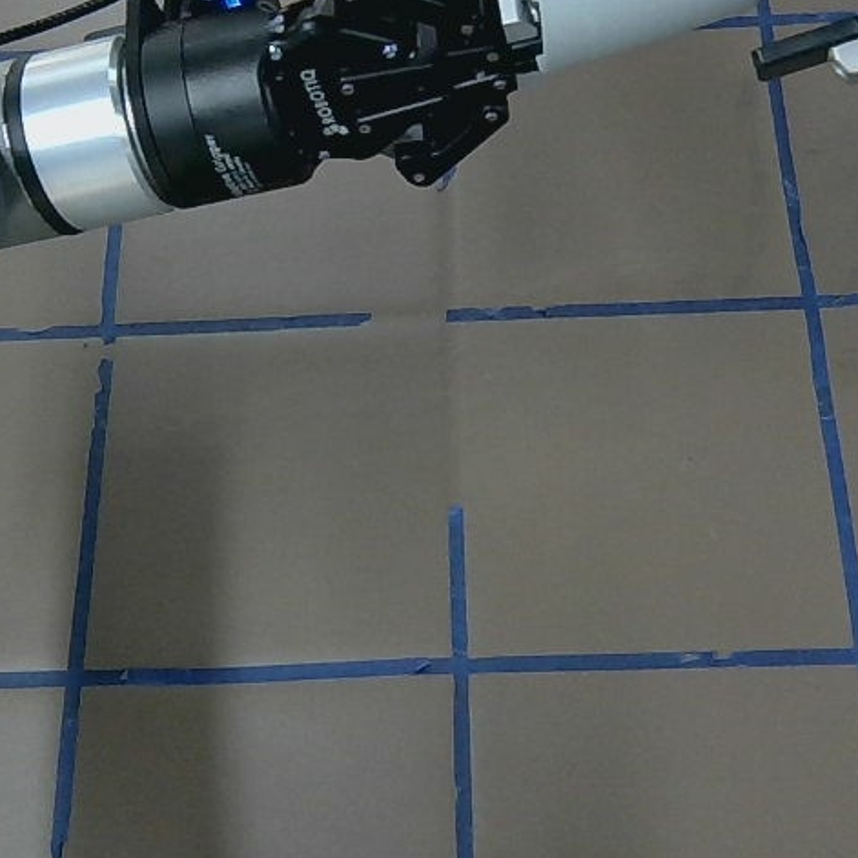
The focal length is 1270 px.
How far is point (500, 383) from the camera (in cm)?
86.3
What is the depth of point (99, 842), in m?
0.754
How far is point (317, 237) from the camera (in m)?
0.912
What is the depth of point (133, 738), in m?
0.775
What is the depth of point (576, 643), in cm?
78.5
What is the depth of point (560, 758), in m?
0.760
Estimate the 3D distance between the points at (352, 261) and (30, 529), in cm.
28.4
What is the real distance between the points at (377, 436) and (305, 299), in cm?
11.7
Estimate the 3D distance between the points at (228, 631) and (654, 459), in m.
0.295
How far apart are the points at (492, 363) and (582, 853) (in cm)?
31.3
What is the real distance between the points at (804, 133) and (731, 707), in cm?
41.8
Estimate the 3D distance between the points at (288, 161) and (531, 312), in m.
0.402
